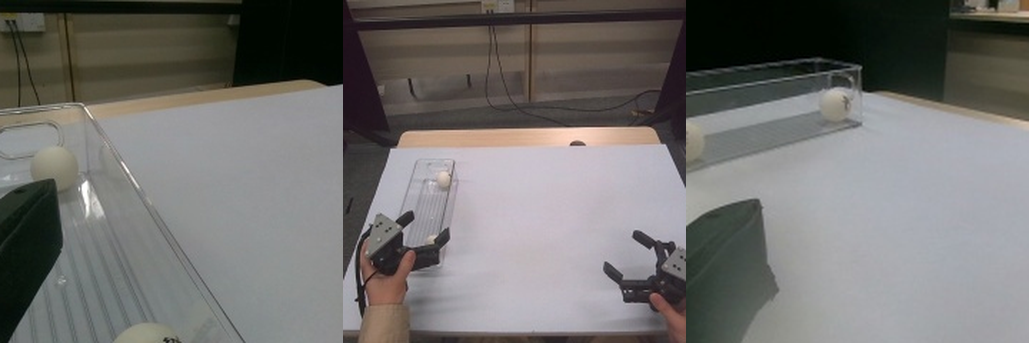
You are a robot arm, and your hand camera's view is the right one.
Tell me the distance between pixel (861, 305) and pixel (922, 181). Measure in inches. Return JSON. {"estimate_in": 6.5}
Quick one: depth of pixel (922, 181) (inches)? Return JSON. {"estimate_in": 14.3}
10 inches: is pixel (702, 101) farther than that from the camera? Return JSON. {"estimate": true}
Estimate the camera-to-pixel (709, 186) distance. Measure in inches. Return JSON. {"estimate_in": 14.9}
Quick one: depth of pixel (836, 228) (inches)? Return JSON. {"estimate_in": 11.7}
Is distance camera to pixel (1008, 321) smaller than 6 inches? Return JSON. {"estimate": false}
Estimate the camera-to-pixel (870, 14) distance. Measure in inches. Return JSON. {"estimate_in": 42.4}
